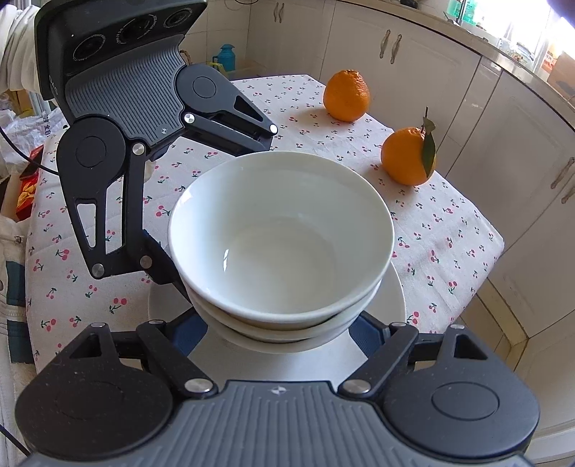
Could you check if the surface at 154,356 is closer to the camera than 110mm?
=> yep
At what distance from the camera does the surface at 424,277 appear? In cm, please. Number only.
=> 25.9
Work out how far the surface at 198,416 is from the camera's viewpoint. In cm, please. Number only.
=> 4.5
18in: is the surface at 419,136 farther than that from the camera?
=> nope
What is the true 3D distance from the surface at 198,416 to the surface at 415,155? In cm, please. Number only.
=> 34.7
